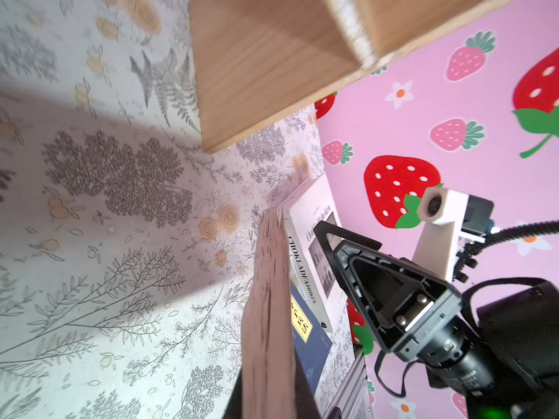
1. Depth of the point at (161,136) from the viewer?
That's 26.2 centimeters.
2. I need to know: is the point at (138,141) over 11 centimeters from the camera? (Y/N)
Y.
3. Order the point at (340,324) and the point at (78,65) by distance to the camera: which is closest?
The point at (78,65) is closest.
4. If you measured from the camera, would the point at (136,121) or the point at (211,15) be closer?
the point at (136,121)
